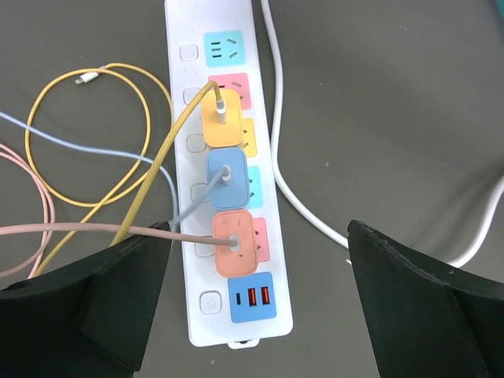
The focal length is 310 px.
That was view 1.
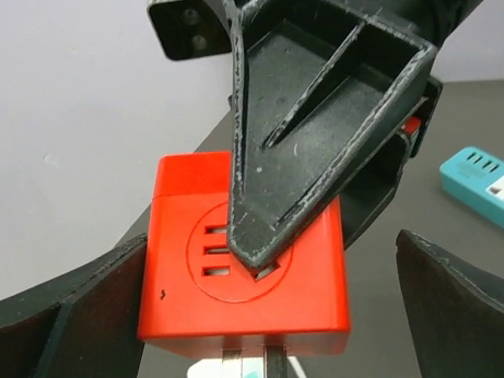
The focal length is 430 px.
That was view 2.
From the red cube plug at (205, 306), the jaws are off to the right as seen in the photo.
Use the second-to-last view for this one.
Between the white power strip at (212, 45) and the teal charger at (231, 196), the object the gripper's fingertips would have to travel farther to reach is the white power strip.
